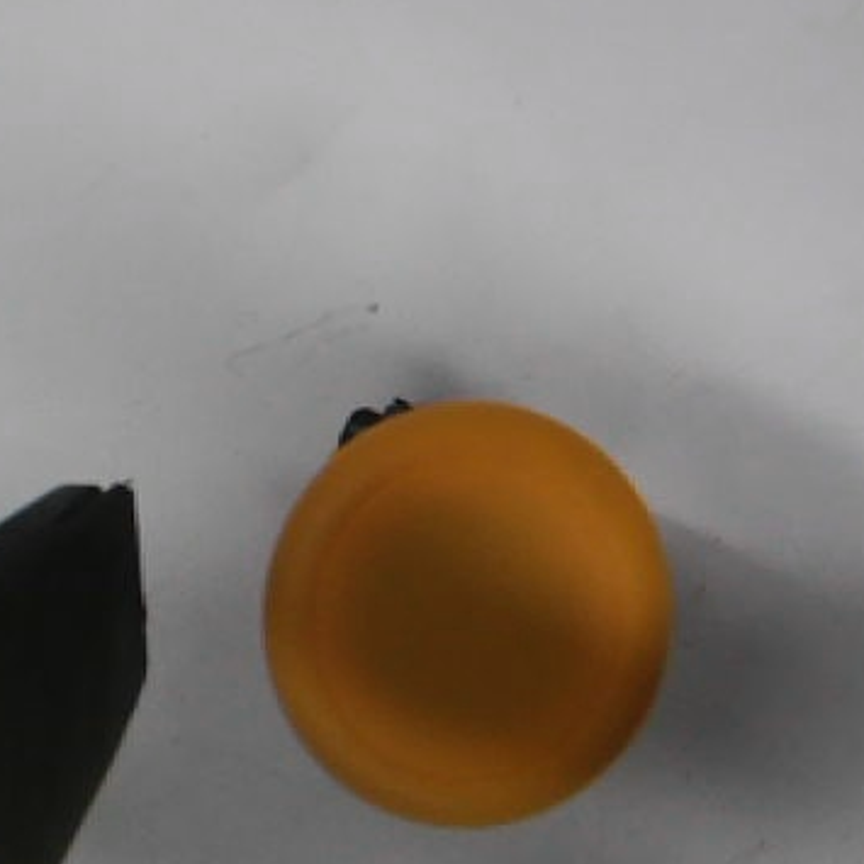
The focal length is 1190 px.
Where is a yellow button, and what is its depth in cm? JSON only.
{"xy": [466, 612], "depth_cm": 11.4}
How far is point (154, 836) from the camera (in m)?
0.180
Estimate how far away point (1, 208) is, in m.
0.190
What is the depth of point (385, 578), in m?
0.115
